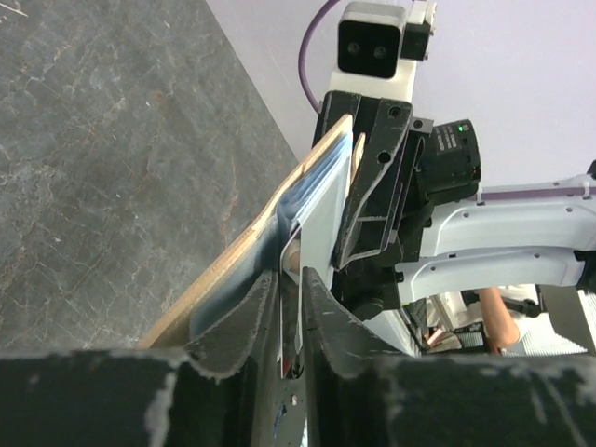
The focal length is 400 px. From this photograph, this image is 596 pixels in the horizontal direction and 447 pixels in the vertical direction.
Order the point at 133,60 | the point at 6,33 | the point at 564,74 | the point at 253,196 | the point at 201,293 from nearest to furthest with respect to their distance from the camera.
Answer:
the point at 201,293 < the point at 6,33 < the point at 133,60 < the point at 253,196 < the point at 564,74

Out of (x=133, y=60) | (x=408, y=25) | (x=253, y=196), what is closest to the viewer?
(x=408, y=25)

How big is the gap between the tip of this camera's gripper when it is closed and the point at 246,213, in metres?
0.38

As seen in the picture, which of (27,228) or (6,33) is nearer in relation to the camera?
(27,228)

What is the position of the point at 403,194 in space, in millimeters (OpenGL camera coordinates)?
(73, 20, -282)

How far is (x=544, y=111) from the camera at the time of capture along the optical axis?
639 mm

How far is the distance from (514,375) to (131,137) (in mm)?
400

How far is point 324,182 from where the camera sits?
165mm

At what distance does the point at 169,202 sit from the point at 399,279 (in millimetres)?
266

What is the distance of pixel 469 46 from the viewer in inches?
23.88

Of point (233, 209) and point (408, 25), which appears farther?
point (233, 209)

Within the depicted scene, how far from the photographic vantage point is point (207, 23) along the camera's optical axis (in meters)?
0.59

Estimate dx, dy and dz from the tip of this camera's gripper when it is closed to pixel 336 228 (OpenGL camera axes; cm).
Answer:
(2.3, 1.6, -6.0)

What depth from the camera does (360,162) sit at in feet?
0.81

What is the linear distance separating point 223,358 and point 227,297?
56mm

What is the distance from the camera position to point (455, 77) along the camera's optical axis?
0.64 meters

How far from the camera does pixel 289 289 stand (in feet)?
0.49

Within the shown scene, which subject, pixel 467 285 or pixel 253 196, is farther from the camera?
pixel 253 196

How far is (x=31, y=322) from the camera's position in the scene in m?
0.25

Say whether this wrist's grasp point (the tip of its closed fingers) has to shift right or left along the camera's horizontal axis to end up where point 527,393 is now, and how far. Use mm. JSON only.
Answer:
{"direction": "right", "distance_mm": 21}

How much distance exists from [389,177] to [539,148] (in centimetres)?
54.3

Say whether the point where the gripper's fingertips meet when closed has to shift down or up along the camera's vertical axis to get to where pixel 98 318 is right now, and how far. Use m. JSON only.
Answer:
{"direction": "down", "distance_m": 0.050}

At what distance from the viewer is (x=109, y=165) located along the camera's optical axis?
1.132 feet

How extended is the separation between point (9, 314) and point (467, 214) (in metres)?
0.38

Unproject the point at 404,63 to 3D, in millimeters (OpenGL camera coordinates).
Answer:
(74, 111, -281)

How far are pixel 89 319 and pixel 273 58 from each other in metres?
0.53

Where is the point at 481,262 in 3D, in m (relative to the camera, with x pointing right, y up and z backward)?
(0.199, -0.042, -0.438)
